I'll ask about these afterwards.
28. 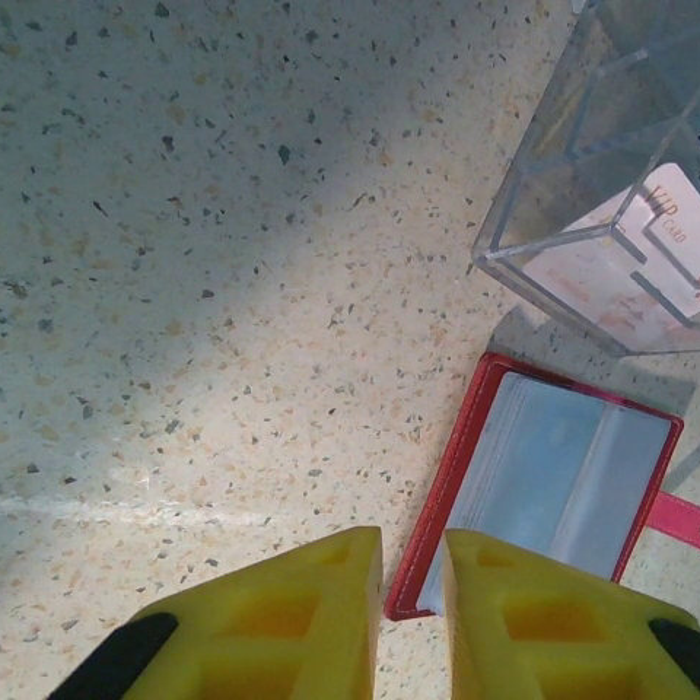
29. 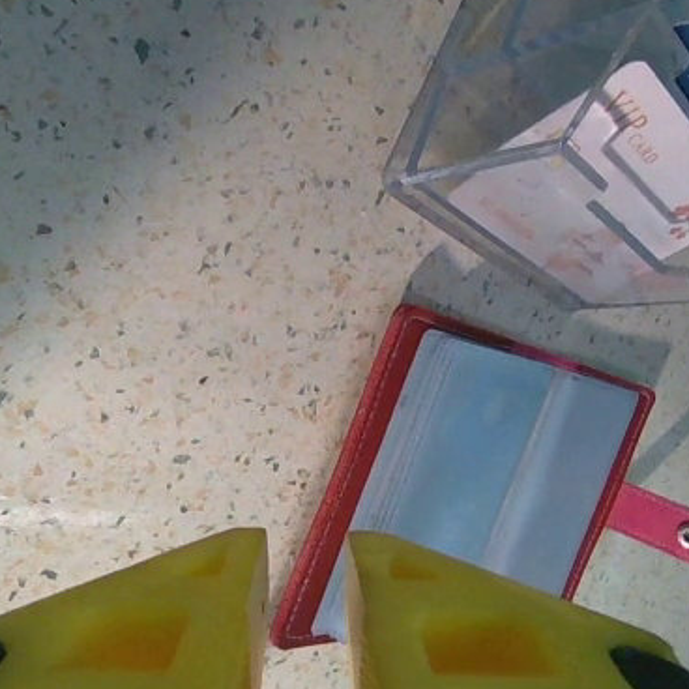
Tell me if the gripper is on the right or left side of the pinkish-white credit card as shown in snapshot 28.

left

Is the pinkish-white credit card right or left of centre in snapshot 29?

right

